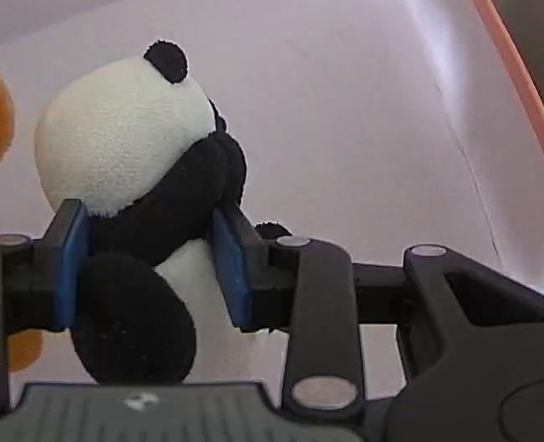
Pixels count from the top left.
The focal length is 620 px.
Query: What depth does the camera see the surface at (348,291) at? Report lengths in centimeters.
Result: Its depth is about 8.7 cm.
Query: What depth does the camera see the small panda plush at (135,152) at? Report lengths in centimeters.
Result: Its depth is about 12.4 cm.
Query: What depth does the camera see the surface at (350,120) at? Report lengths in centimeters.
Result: Its depth is about 30.7 cm.
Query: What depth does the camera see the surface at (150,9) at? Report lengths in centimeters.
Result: Its depth is about 35.0 cm.
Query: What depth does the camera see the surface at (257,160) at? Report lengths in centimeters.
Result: Its depth is about 31.1 cm.
